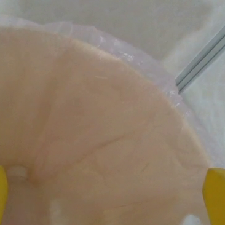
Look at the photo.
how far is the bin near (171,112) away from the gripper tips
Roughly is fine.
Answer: 145 mm
